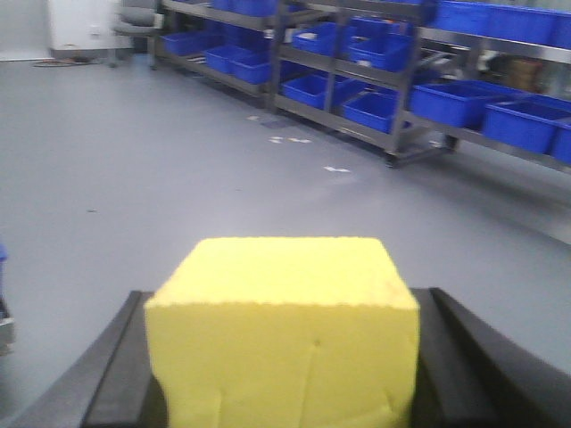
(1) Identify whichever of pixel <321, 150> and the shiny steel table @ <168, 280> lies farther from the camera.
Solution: This photo doesn't show any shiny steel table.
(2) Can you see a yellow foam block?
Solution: yes
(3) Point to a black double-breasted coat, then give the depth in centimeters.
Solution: I can't see the black double-breasted coat here.
